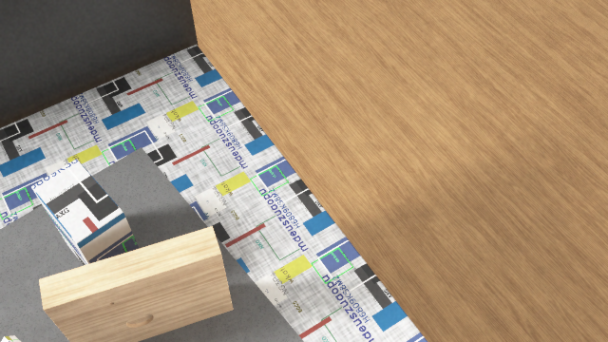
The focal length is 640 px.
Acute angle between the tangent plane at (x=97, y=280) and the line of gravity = 90 degrees
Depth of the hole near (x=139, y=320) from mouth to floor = 0.4 cm
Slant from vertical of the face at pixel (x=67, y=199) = 90 degrees
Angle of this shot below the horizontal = 55 degrees
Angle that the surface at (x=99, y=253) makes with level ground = 90 degrees
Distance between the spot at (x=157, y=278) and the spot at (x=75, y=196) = 14.4 cm
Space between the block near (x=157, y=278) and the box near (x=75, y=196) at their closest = 3.4 cm
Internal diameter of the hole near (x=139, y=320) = 3.1 cm
